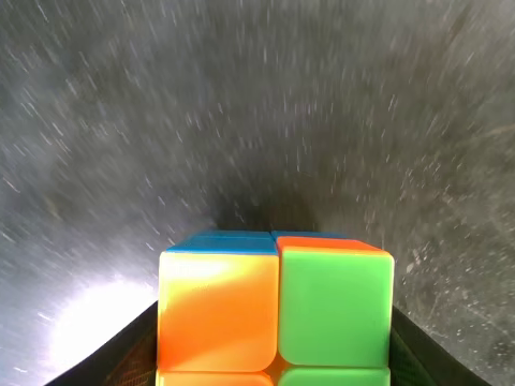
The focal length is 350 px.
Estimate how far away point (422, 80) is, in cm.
15.2
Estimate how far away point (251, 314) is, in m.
0.077
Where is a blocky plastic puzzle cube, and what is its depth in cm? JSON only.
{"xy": [224, 328], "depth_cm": 7.7}
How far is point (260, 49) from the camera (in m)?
0.146
